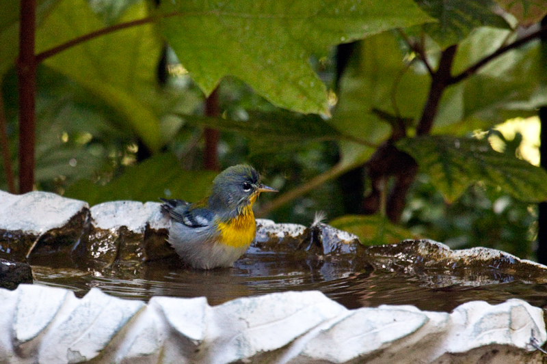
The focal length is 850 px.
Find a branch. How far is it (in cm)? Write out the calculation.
Location: (92, 36)
Edges: (36, 57), (173, 14)
Size in pixels = √((173 - 36)² + (57 - 14)²) = 144 px
Real size ≈ 10.6 cm
Distance from the camera = focal length · real size / size in pixels = 850 · 10.6 / 144 = 62.6 cm
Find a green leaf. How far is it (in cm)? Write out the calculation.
Location: (273, 126)
Edges: (179, 115), (343, 136)
Size in pixels = √((343 - 179)² + (136 - 115)²) = 165 px
Real size ≈ 13.4 cm
Distance from the camera = focal length · real size / size in pixels = 850 · 13.4 / 165 = 69.0 cm
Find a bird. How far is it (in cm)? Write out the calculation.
Location: (216, 219)
Edges: (182, 259), (257, 173)
Size in pixels = √((257 - 182)² + (259 - 173)²) = 114 px
Real size ≈ 8.2 cm
Distance from the camera = focal length · real size / size in pixels = 850 · 8.2 / 114 = 61.1 cm
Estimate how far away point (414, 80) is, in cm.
79.8
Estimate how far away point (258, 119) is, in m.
0.688
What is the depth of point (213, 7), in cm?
61.8
